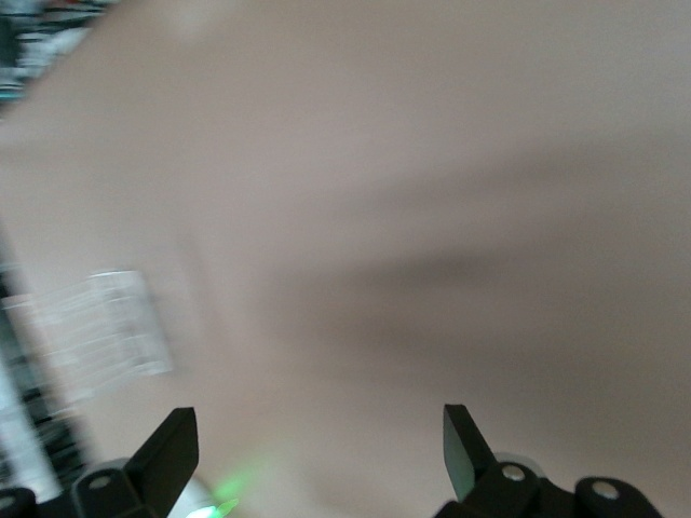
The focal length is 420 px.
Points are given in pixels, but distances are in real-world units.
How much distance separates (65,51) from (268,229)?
0.535m

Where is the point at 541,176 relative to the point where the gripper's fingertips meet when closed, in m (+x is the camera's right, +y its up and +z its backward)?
(0.176, 0.132, -0.191)

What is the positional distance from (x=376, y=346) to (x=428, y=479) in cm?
18.7

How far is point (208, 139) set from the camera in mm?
582

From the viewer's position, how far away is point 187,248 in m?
0.692

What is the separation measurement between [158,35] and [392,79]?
0.381 meters

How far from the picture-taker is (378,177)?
446 mm

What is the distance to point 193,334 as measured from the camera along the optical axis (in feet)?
2.497

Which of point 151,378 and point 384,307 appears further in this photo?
point 151,378

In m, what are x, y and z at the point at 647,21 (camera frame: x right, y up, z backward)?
(0.207, 0.166, -0.288)

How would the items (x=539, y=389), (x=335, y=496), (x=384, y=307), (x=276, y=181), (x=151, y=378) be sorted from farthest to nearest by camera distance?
(x=151, y=378)
(x=335, y=496)
(x=276, y=181)
(x=384, y=307)
(x=539, y=389)

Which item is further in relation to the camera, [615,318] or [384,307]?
[384,307]

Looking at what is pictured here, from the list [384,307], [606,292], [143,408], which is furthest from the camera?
[143,408]

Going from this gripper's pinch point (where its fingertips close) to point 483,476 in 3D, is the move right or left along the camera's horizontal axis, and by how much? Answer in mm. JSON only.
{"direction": "right", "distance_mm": 46}

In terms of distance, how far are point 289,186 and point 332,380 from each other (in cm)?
27.1

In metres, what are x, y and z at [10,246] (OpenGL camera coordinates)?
(-0.998, 0.042, -1.222)

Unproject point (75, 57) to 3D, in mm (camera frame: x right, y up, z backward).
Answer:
(-475, 353, -720)

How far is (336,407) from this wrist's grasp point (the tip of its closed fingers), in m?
0.454

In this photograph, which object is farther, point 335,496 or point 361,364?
point 335,496

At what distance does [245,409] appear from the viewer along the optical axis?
0.736 m

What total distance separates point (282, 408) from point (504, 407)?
0.365 metres

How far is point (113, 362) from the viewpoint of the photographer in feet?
3.233

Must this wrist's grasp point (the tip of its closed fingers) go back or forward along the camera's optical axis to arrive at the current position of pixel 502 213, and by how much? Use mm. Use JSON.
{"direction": "forward", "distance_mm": 219}

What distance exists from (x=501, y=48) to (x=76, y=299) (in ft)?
3.478

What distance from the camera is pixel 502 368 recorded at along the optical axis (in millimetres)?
428

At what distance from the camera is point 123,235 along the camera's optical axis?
80.7 centimetres

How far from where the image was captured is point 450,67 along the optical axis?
371mm
